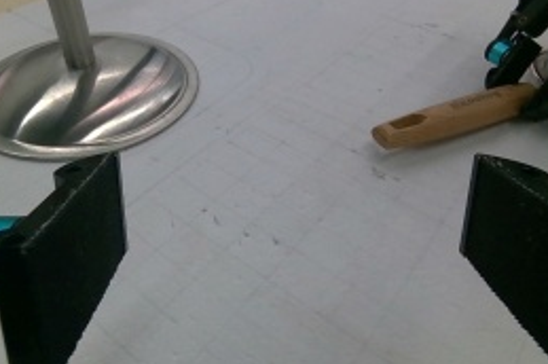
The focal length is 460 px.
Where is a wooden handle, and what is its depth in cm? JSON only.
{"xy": [475, 111], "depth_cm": 27.0}
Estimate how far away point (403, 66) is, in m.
0.339
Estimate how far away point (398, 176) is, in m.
0.250
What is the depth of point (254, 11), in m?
0.405
